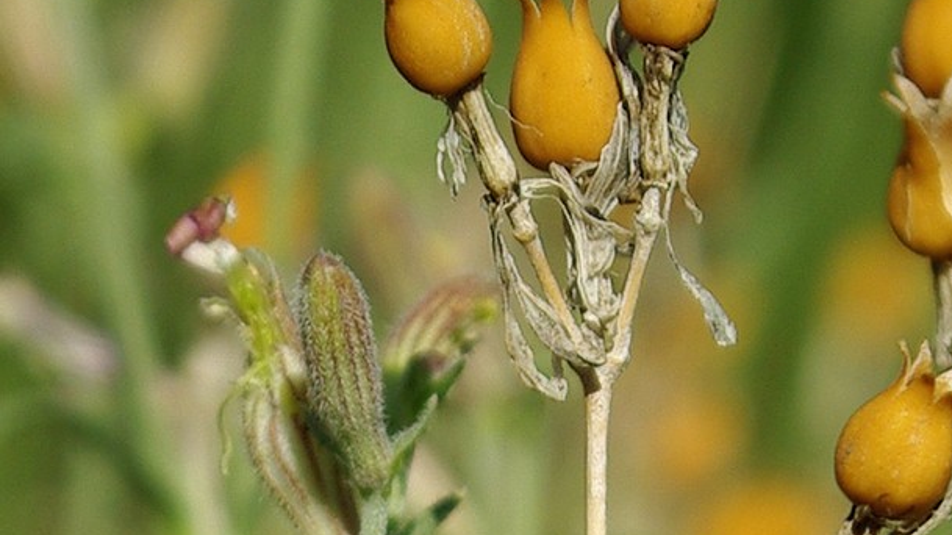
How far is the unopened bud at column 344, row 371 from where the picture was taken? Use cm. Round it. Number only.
17

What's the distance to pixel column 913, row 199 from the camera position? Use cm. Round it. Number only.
17

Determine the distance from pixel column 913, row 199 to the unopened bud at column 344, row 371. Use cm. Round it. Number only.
3

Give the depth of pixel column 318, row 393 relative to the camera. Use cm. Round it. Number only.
17

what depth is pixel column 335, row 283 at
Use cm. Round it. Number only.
17

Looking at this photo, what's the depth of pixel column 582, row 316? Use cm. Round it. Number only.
17

